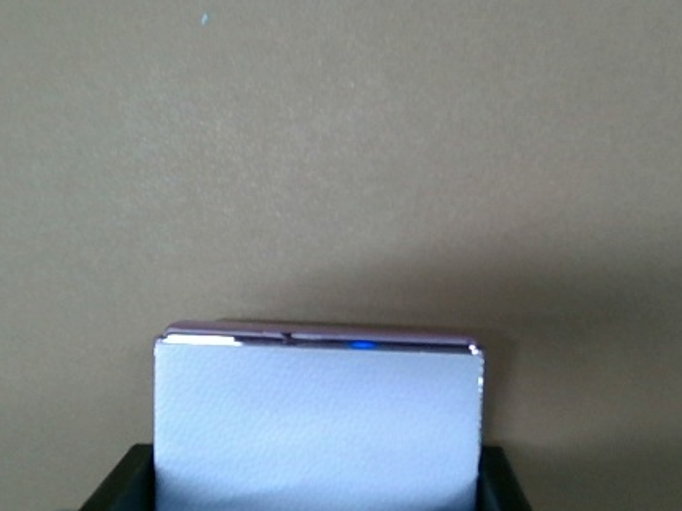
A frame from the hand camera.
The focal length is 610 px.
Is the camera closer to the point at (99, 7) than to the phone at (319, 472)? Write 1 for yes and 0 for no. 0
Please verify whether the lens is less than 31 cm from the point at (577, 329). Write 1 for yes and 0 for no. 1
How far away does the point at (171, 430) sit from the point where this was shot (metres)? Around 0.137 m.
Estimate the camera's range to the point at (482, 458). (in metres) The point at (482, 458) sits about 0.139 m away.
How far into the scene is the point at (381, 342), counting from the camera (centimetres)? The point at (381, 342) sits about 13.5 cm away.
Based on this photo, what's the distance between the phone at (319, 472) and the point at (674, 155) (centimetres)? About 11.2 cm, straight-line.
